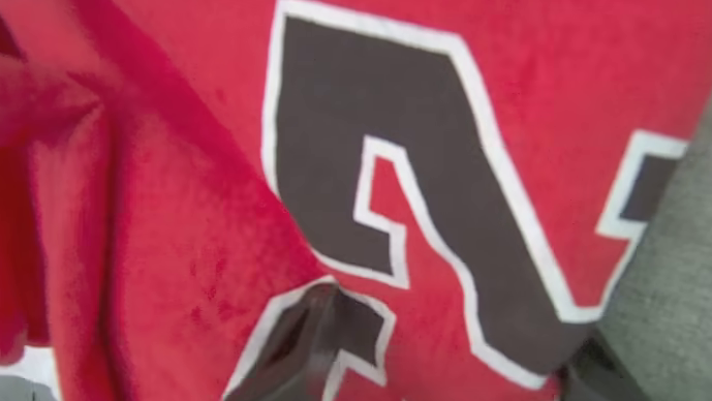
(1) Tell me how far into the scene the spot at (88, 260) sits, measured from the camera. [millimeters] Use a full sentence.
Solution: The z-distance from the camera to the spot at (88, 260) is 141 mm.
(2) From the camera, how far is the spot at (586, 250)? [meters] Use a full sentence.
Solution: Measured from the camera, the spot at (586, 250) is 0.070 m away.
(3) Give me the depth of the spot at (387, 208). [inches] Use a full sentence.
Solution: Looking through the camera, the spot at (387, 208) is about 3.3 in away.
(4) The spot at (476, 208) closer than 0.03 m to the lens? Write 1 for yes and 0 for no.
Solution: 0
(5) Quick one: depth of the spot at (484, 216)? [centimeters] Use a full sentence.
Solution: From the viewpoint of this photo, the spot at (484, 216) is 7.6 cm away.
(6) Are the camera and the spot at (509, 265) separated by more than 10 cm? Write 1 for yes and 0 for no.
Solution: 0
